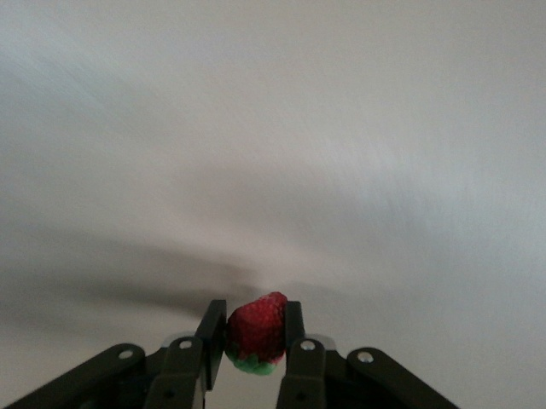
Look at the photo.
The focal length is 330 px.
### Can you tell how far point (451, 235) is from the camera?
7.9 inches

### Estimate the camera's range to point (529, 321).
8.9 inches

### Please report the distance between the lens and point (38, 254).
6.4 inches

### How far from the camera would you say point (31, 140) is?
6.0 inches

